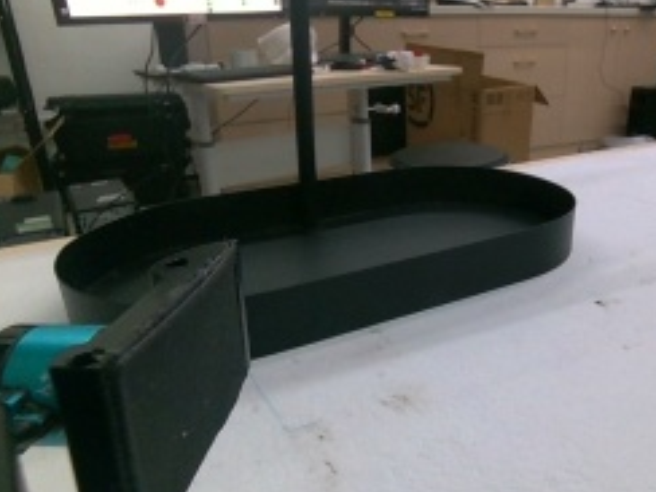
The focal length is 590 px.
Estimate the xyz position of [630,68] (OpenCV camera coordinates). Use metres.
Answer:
(1.651, -0.977, 2.970)

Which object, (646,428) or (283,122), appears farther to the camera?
(283,122)

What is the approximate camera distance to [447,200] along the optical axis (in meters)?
0.439

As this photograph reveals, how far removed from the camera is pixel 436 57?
2.248 meters

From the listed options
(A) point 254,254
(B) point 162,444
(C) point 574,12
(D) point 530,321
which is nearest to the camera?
(B) point 162,444

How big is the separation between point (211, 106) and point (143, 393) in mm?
1792

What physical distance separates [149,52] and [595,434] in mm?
3036

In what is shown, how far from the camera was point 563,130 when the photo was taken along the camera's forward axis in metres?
2.983

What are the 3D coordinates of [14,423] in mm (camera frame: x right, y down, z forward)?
(-36, 21, 74)

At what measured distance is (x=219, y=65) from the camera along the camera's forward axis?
5.736ft

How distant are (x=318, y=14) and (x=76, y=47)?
1484 millimetres

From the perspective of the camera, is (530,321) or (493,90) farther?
(493,90)

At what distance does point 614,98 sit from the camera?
300.9 cm

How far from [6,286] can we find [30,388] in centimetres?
32.1

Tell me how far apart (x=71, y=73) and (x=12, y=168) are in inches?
27.85

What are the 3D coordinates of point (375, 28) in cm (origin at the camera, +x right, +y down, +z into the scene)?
(19.4, -87.4, 233.6)

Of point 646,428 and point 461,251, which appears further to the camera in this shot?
point 461,251

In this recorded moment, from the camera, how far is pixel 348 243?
0.385 m

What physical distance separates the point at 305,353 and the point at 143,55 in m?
2.938

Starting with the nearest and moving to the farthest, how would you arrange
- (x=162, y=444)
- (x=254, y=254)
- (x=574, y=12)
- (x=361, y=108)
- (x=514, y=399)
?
(x=162, y=444), (x=514, y=399), (x=254, y=254), (x=361, y=108), (x=574, y=12)

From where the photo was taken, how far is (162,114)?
2482 mm

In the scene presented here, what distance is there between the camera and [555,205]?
37.3 cm

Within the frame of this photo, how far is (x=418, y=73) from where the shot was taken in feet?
5.391
